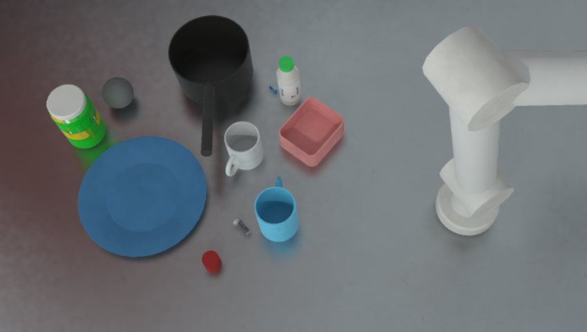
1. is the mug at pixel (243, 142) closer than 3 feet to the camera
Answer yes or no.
No
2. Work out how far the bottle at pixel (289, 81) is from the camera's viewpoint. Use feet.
Approx. 4.9 feet
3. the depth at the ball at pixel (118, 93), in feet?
Approx. 5.1 feet
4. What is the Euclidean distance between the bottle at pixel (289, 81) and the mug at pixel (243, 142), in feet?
Approx. 0.5 feet
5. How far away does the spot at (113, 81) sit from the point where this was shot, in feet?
Approx. 5.2 feet
